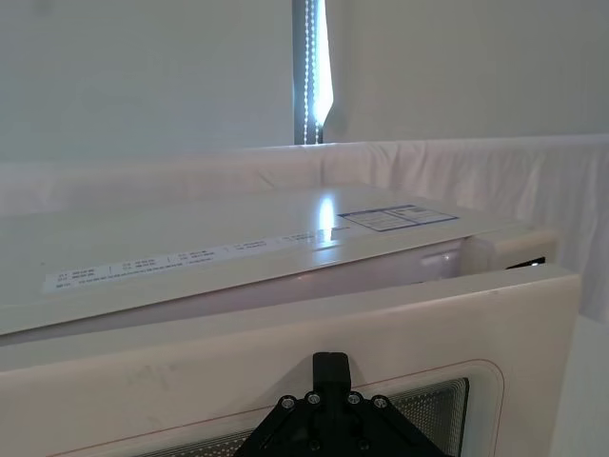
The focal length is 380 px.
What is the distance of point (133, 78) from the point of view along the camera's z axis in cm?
64.0

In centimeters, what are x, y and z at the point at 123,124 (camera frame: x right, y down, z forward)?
(-32.0, -18.1, 65.0)

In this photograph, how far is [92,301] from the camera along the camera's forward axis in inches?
7.43

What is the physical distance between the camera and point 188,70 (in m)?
0.67

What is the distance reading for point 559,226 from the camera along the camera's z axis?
87.1 centimetres

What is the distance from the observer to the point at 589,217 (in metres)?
0.92

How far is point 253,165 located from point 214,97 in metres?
0.27

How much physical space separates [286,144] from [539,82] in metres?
0.67

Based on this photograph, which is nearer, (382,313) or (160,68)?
(382,313)

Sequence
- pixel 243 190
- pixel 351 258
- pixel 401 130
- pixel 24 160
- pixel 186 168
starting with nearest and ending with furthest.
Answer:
pixel 351 258
pixel 186 168
pixel 243 190
pixel 24 160
pixel 401 130

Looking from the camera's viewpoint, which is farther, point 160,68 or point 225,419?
point 160,68

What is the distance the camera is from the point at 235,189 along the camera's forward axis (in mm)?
506

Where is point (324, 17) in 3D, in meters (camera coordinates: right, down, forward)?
(0.031, -0.405, 0.718)

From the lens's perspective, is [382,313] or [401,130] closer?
[382,313]

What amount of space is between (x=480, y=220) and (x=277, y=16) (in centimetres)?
58.1

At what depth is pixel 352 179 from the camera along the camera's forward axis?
58.4 centimetres

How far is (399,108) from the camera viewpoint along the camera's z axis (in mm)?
830

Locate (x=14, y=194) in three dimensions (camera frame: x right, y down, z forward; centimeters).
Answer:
(-31.3, -3.6, 40.0)

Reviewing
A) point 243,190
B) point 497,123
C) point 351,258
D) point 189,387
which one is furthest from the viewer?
point 497,123

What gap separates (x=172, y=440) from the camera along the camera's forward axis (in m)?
0.16

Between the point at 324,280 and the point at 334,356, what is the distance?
0.07 m

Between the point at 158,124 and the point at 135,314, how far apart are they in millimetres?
570

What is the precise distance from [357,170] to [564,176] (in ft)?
1.82
